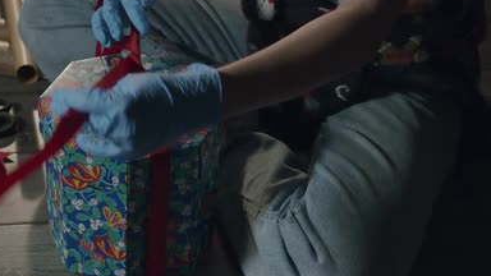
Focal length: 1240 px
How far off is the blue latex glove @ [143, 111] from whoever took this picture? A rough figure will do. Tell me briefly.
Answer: Roughly 4ft.
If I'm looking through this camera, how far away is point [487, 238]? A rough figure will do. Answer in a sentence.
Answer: Its depth is about 5ft.
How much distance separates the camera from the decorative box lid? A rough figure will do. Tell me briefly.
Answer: 5ft.
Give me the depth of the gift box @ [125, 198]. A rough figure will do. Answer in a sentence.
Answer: Its depth is about 5ft.
